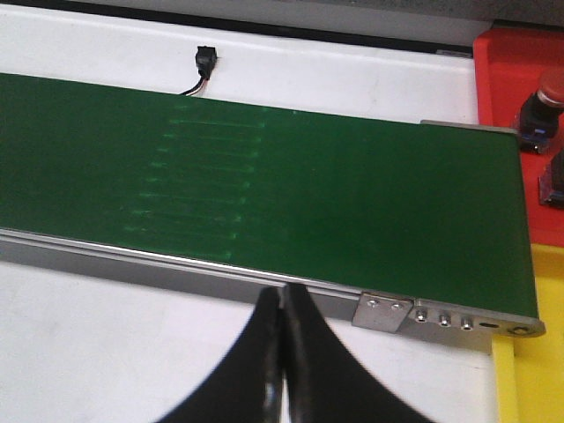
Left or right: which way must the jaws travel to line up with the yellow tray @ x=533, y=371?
Confirmed: right.

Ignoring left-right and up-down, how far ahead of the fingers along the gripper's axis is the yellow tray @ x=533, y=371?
Close to 15 cm.

